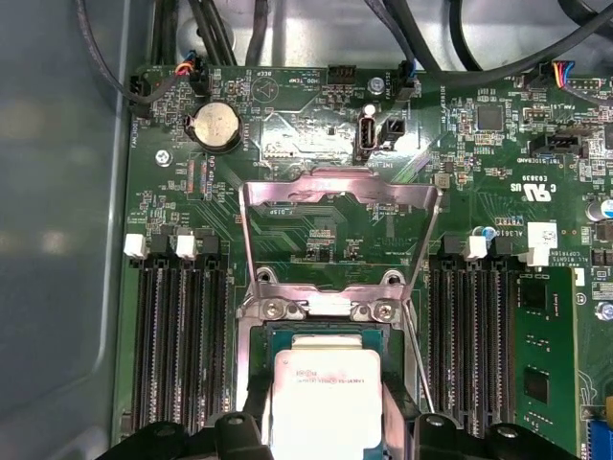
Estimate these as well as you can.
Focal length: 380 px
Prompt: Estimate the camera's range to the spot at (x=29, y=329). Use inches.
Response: Approximately 4.5 in.

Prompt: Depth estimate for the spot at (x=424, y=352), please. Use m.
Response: Approximately 0.160 m.

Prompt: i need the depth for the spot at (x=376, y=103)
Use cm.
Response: Approximately 17.2 cm.

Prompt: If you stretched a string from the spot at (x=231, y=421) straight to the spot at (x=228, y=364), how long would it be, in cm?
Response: Approximately 5.9 cm.

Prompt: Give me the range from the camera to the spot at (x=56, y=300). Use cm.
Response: Approximately 12.7 cm.

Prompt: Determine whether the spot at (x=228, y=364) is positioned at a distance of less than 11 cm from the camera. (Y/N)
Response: N.

